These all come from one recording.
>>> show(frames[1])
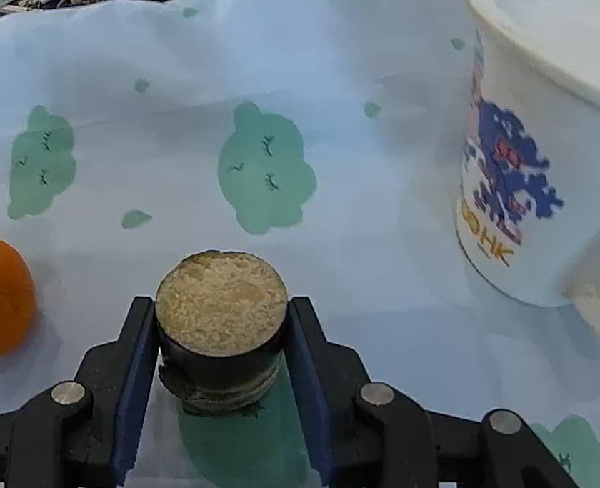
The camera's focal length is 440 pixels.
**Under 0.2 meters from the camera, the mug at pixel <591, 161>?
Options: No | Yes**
Yes

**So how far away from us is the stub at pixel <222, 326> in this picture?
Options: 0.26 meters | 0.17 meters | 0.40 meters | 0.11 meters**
0.11 meters

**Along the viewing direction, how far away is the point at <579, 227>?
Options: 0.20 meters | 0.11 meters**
0.11 meters

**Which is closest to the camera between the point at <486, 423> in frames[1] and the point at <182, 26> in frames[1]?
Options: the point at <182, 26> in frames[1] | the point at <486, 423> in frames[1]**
the point at <486, 423> in frames[1]

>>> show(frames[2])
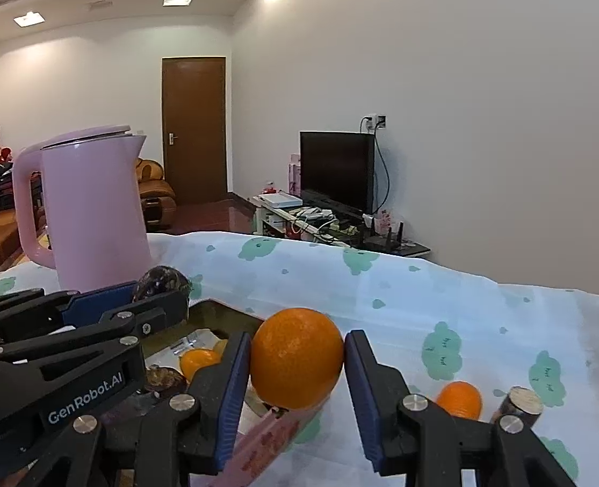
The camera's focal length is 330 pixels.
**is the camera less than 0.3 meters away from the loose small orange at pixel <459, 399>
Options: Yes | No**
Yes

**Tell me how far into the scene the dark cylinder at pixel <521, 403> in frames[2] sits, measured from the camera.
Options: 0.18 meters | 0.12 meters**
0.18 meters

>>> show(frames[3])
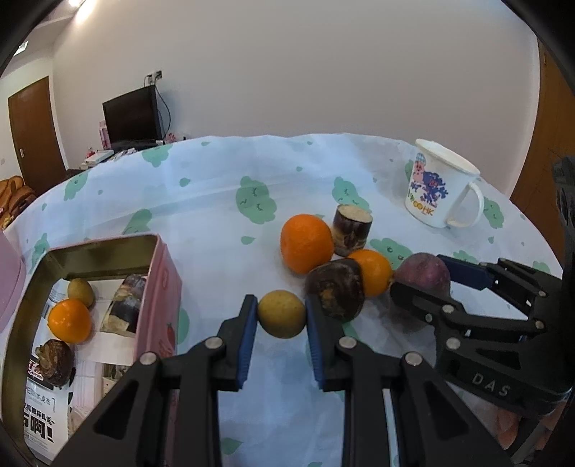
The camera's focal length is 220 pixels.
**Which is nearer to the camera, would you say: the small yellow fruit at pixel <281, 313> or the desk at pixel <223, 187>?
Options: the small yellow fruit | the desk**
the small yellow fruit

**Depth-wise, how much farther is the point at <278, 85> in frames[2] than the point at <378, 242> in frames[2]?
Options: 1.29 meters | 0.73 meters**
1.29 meters

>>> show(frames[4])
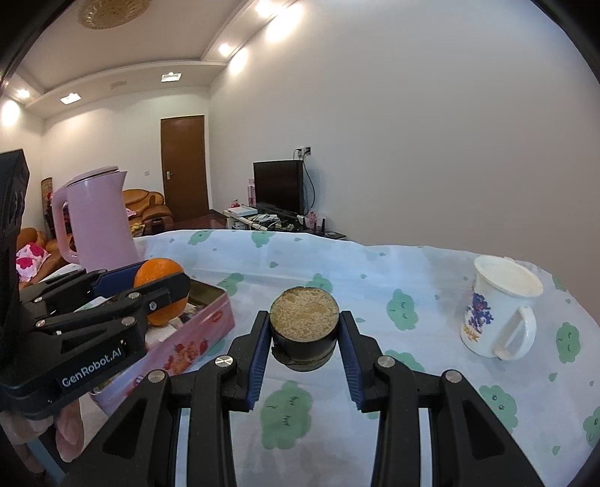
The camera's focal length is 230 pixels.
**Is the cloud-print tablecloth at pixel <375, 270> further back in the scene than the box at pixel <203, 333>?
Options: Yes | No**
Yes

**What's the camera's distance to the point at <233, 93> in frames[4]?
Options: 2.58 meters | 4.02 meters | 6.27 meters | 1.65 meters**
2.58 meters

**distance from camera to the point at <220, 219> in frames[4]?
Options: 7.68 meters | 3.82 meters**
3.82 meters

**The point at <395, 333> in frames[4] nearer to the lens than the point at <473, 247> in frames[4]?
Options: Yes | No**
Yes

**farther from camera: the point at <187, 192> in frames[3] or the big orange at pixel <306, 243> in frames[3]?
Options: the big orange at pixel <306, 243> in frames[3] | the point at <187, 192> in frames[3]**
the point at <187, 192> in frames[3]

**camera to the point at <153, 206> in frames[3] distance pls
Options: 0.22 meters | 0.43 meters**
0.22 meters

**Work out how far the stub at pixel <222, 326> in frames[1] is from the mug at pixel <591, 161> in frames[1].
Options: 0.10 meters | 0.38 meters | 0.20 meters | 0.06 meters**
0.10 meters

